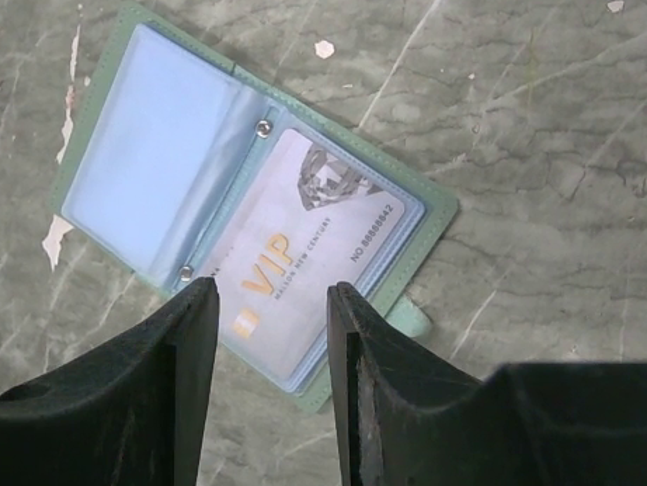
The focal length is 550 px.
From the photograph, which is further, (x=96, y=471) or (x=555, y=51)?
(x=555, y=51)

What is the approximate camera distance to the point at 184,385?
109mm

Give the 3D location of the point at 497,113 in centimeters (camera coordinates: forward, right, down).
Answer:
(19.4, 6.0, -4.5)

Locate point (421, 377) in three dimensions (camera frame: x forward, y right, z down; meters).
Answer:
(0.082, 0.014, 0.019)

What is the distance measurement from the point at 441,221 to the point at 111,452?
0.157 metres

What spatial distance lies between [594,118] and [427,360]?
0.134 metres

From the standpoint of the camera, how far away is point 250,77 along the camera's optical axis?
217mm

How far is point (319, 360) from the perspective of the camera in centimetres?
22.0

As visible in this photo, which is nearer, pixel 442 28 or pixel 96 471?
pixel 96 471

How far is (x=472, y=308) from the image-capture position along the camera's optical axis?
0.678 feet

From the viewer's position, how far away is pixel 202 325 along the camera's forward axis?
13.1 centimetres

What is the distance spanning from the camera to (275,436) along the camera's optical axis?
0.786 ft

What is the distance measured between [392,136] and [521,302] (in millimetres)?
76

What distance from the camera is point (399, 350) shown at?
94mm

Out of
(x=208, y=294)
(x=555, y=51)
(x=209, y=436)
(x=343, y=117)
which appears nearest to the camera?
(x=208, y=294)

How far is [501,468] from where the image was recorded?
39 millimetres

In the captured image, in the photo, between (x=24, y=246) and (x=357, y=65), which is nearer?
(x=357, y=65)

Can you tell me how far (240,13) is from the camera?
0.215 meters

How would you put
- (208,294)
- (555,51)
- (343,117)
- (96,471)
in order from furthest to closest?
(343,117) → (555,51) → (208,294) → (96,471)

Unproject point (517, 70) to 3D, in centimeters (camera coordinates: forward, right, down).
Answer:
(19.0, 6.6, -5.9)

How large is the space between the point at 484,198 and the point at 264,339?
10.0 cm

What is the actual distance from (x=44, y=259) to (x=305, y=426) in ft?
0.490

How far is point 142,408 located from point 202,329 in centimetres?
5.1
